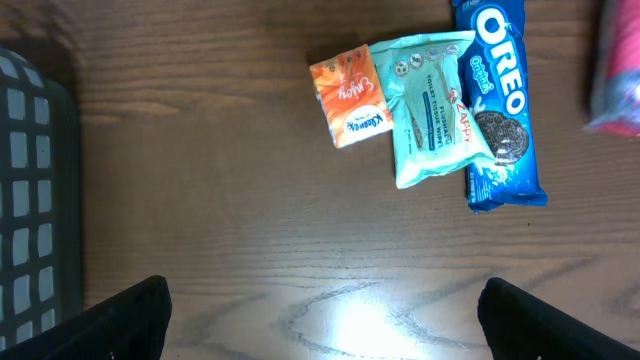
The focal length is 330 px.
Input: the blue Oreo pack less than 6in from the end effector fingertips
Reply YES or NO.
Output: NO
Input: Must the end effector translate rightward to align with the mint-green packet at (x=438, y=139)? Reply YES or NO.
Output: YES
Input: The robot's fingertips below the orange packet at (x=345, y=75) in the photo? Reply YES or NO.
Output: YES
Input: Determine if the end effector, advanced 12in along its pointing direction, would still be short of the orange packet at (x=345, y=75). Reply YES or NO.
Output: NO
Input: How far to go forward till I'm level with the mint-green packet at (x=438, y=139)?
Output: Approx. 6.9in
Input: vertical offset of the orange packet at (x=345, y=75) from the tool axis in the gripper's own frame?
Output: Up: 1.3in
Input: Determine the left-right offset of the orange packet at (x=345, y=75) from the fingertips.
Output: Right: 0.8in
